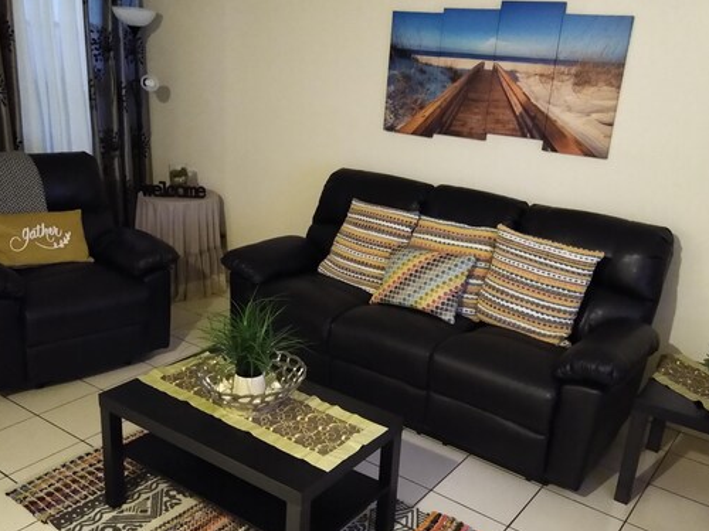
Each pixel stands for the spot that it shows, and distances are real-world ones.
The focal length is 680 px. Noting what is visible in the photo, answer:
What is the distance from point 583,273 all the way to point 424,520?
1.19 metres

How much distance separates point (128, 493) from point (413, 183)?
1953 mm

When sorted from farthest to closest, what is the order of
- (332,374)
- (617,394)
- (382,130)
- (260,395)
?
(382,130)
(332,374)
(617,394)
(260,395)

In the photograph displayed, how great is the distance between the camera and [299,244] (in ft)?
11.6

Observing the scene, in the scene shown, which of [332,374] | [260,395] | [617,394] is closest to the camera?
[260,395]

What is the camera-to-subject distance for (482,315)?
2.94m

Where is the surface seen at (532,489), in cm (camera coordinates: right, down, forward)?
(69, 87, 258)

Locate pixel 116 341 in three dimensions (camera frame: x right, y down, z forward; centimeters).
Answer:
(-113, 36, 320)

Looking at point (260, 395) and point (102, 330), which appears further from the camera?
point (102, 330)

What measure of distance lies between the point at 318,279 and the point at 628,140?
1.55 meters

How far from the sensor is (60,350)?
300cm

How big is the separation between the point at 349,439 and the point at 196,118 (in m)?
3.02

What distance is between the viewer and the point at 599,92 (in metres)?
3.01

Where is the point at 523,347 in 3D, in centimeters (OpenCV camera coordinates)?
(67, 32, 266)

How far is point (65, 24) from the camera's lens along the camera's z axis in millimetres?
4053

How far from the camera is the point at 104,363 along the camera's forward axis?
3.19m

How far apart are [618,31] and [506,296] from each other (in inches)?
48.1

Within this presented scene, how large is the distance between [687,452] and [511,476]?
876 mm

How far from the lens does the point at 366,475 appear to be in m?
2.46

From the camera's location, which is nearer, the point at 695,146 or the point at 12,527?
the point at 12,527

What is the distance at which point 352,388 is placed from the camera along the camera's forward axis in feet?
9.61

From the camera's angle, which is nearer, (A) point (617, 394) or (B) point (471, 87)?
(A) point (617, 394)

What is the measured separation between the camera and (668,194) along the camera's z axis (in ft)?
9.64
